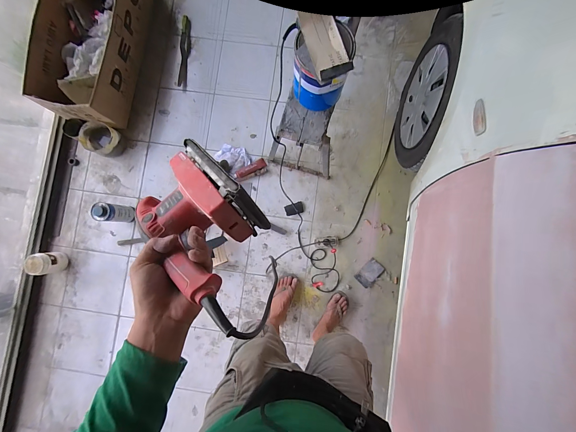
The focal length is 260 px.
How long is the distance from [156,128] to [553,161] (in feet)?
5.176

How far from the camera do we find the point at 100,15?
1.272 m

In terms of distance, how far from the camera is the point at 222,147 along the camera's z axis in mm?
1410

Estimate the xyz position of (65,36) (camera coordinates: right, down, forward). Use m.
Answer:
(-1.083, -0.875, 1.270)

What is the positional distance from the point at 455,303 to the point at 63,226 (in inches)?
73.07

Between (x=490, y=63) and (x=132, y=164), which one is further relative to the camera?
(x=132, y=164)

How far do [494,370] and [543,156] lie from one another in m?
0.417

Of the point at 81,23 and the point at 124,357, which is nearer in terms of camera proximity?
the point at 124,357

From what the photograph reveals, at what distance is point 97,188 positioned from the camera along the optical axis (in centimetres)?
143.5

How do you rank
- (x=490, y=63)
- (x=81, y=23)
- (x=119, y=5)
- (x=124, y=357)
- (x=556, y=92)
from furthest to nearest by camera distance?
(x=81, y=23) → (x=119, y=5) → (x=490, y=63) → (x=556, y=92) → (x=124, y=357)

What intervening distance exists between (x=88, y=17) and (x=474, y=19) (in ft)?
5.776

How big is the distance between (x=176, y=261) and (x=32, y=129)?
2.574 meters

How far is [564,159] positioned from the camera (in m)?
0.466

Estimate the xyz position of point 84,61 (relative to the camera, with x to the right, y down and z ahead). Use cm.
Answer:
(-94.7, -71.8, 121.2)

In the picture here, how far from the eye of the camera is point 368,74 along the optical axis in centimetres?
147.2

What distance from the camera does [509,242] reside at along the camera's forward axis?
50.7 cm

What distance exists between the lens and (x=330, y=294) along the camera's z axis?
1343 millimetres

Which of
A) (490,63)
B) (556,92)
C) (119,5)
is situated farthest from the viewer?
(119,5)

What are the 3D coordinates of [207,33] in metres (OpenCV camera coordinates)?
(-0.459, -1.038, 1.477)

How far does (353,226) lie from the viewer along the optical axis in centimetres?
138.0

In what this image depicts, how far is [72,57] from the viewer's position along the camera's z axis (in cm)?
120.3

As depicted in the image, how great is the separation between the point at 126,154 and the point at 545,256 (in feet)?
5.604

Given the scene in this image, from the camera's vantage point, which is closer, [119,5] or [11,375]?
[119,5]
